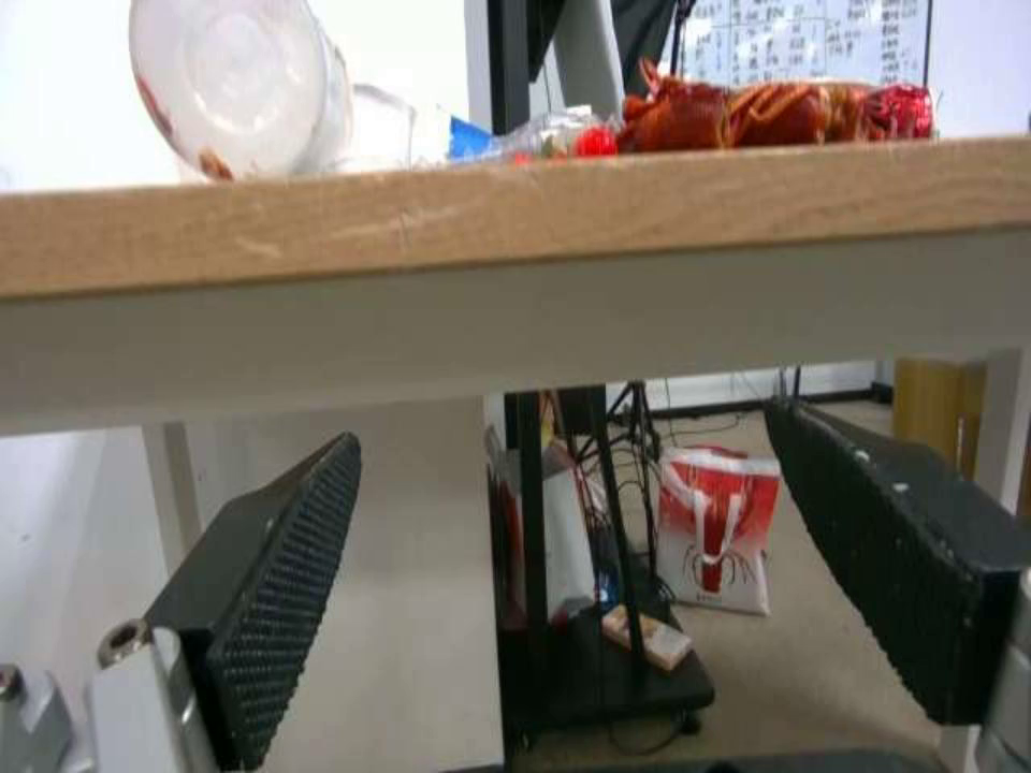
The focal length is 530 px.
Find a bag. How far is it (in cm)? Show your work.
Location: (717, 495)
Edges: (659, 524), (768, 532)
Size in the image = sqrt((768 - 659)^2 + (532 - 524)^2) = 109 px
Physical size: about 26.7 cm
Depth = focal length * physical size / size in the image = 530 * 26.7 / 109 = 129.8 cm
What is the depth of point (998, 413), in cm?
81.4
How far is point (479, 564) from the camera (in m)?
0.87
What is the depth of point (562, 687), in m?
1.05
